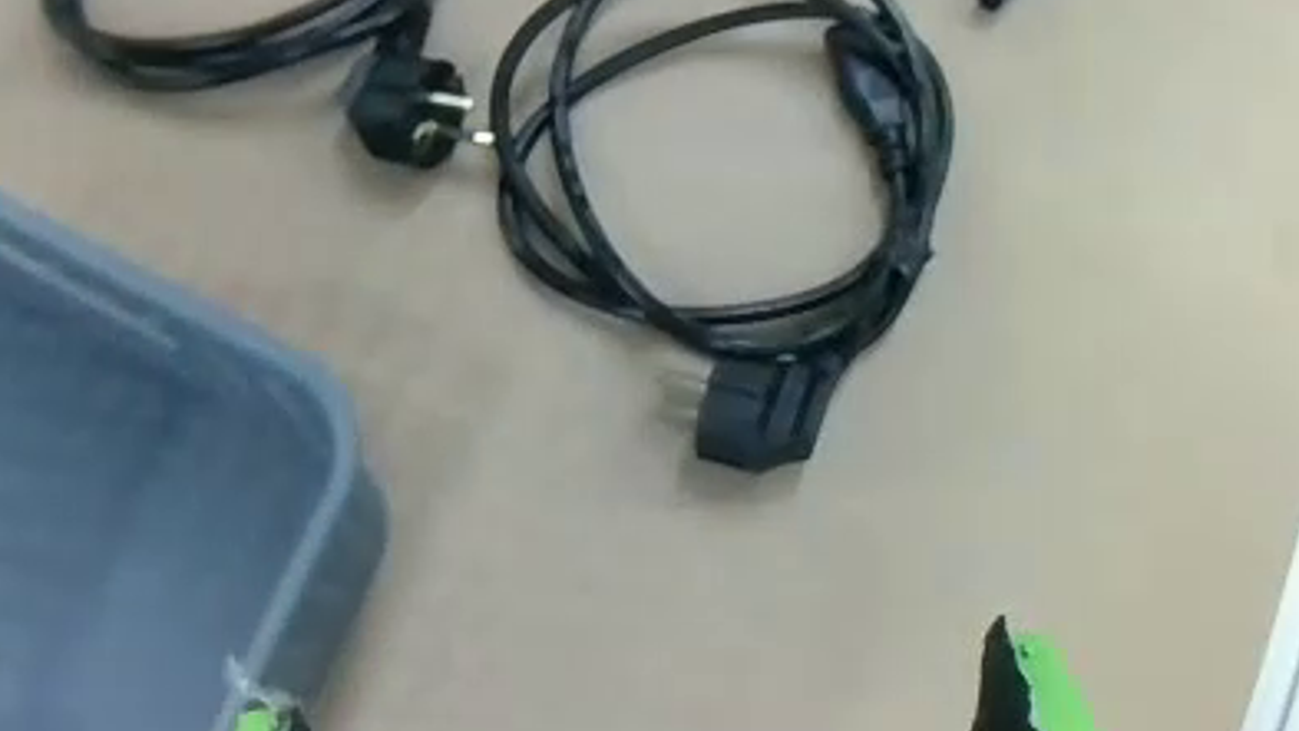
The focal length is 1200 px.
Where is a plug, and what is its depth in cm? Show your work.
Position in the image: (761, 408)
Edge pixels: (700, 419), (825, 411)
Size in the image = √((825 − 700)² + (419 − 411)²) = 125 px
True size ≈ 4.1 cm
Distance from the camera = focal length × true size ÷ size in the image = 1200 × 4.1 ÷ 125 = 39.4 cm
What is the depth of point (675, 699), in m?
0.376
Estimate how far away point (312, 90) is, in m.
0.407
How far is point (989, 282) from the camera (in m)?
0.413
